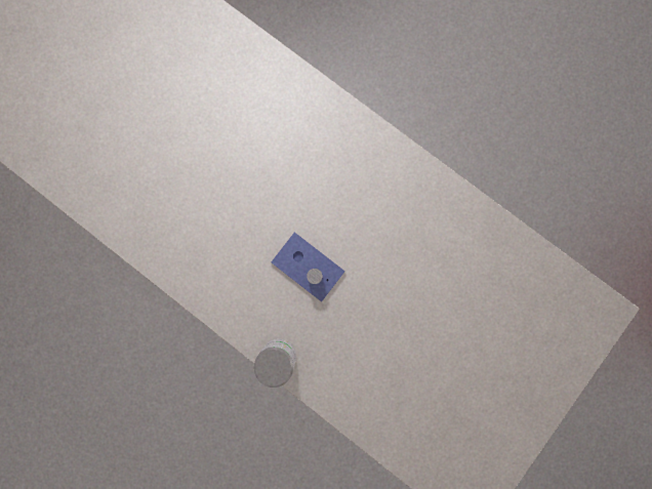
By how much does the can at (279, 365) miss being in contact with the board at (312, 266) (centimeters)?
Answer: 10.7
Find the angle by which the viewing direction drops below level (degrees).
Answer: 88
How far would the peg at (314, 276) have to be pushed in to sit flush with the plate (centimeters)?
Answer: 4.0
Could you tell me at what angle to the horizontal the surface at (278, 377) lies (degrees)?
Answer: 1
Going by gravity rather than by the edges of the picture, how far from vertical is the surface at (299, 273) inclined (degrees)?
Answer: 90
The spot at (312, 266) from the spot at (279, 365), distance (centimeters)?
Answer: 21.7
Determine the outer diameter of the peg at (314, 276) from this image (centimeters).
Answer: 3.1
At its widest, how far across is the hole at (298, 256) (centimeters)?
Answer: 2.2
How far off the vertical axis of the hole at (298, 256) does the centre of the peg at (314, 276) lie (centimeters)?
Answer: 5.3
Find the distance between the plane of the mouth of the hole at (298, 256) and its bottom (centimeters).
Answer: 0.9
